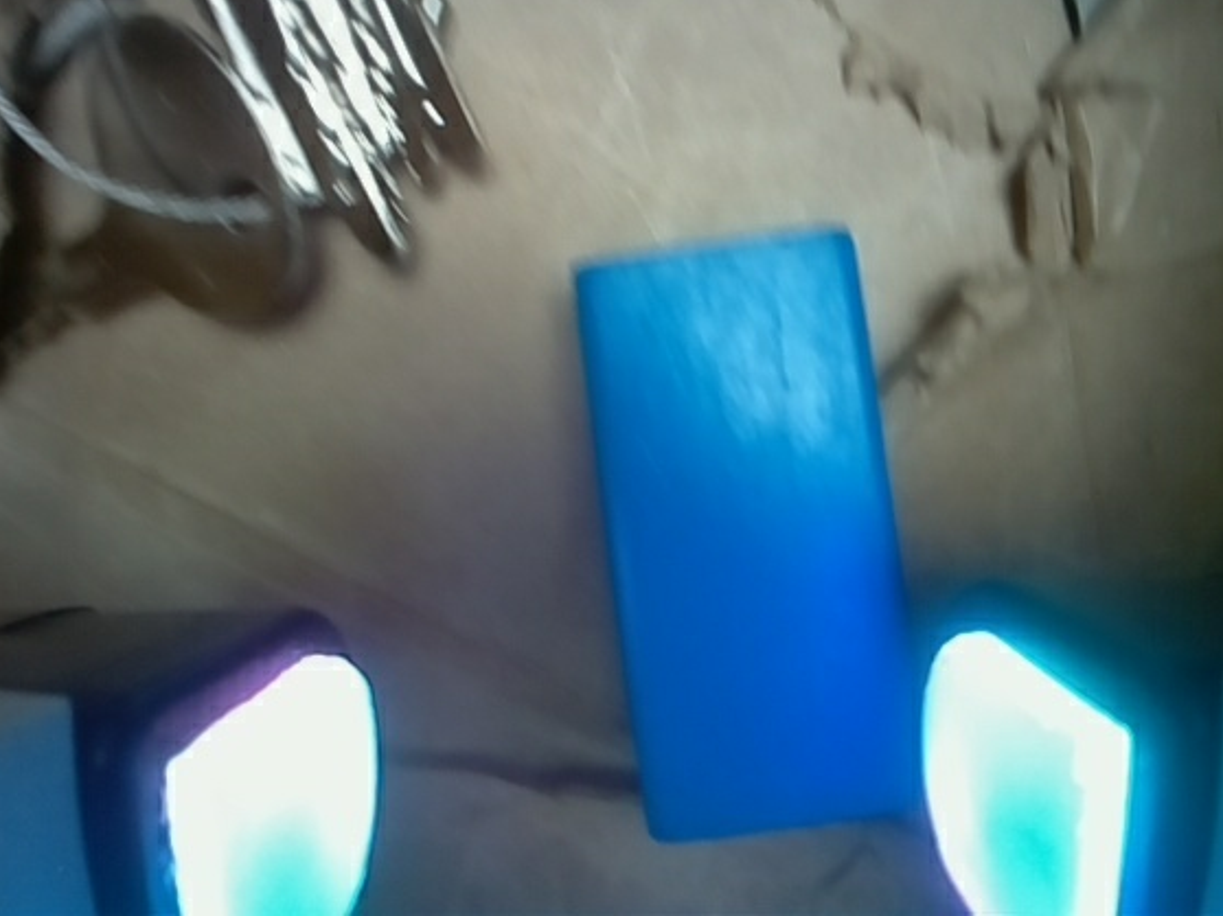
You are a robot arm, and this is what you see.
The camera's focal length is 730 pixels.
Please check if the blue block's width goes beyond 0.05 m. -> No.
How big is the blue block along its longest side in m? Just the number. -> 0.060
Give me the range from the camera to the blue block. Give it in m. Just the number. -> 0.073
